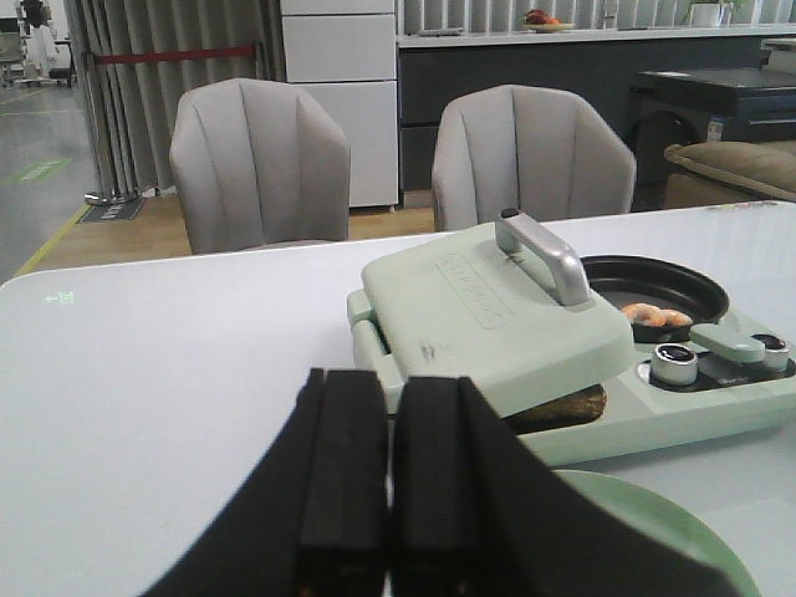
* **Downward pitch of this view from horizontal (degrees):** 26
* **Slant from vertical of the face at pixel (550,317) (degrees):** 77
